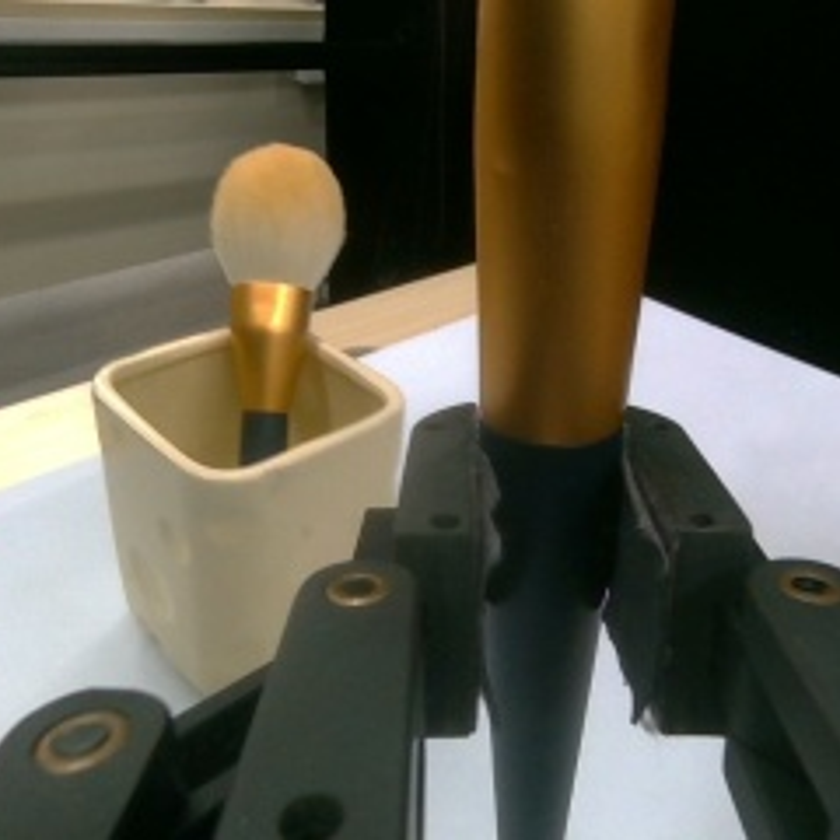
1. With respect to the picture, does the makeup brush near (281, 201) head down or up to reach the cream holder near (229, 530)?
down
2. Direction in the image for moving the gold ferrule near (271, 306) to the cream holder near (229, 530)? Answer up or down.
down
3. Is the gold ferrule near (271, 306) under 2.2 inches across? Write 1 for yes and 0 for no.
1
4. Would the makeup brush near (281, 201) have to shift to the right or to the left to be centred horizontally in the shot?
right
